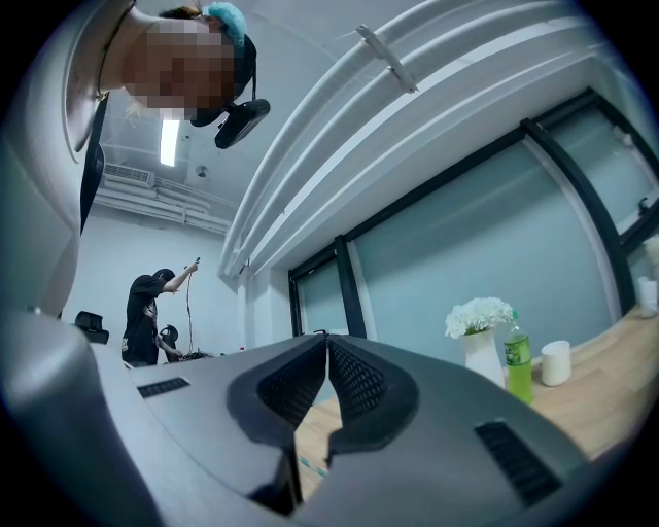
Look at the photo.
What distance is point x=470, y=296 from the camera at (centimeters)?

~66.3 centimeters.

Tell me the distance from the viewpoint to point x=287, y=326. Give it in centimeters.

~161.2 centimeters.

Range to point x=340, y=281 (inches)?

~48.9 inches.

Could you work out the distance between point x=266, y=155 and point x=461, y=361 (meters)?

~1.649 meters.

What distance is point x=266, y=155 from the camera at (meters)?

~0.812 meters.

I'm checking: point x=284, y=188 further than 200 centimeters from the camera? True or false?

False.

